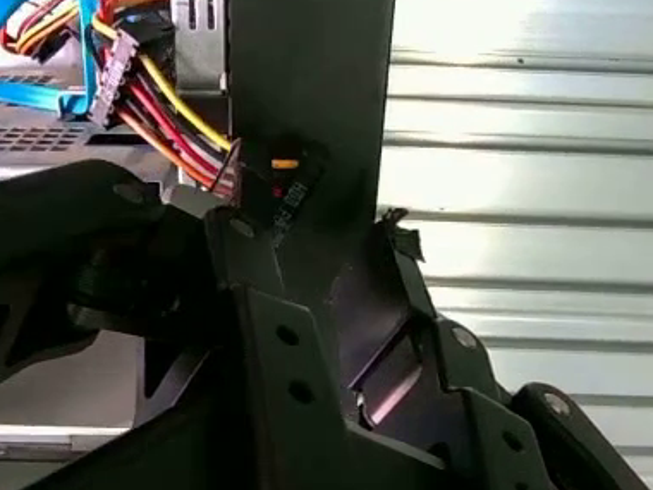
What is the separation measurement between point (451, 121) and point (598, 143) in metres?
0.076

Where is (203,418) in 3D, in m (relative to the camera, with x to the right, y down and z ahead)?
(-0.015, 0.021, 0.081)

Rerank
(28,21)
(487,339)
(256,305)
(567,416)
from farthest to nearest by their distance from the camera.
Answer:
(487,339) > (28,21) > (567,416) > (256,305)

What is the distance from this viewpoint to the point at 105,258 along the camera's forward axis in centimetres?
10.1

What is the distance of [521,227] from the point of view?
0.376 m

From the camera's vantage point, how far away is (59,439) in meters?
0.206

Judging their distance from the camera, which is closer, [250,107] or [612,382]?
[250,107]

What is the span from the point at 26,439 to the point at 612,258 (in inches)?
12.38

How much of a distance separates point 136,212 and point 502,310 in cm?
32.3

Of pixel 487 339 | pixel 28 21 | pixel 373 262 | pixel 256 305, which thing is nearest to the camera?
pixel 256 305

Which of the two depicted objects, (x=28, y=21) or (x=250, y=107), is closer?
(x=250, y=107)

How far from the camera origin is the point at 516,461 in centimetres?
9.3

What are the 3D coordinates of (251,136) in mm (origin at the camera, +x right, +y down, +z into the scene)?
(-18, -26, 165)

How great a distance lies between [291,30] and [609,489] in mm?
110

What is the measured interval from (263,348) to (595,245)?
0.334m

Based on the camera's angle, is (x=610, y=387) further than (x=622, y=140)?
Yes

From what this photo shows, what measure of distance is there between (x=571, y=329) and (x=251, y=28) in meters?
0.315

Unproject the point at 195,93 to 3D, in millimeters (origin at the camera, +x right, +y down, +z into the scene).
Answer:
(-32, -37, 164)

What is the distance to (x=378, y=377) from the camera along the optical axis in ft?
0.417

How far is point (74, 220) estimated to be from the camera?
0.312 ft

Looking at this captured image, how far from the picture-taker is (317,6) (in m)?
0.152

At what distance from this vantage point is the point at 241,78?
0.158 m

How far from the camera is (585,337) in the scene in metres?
0.411
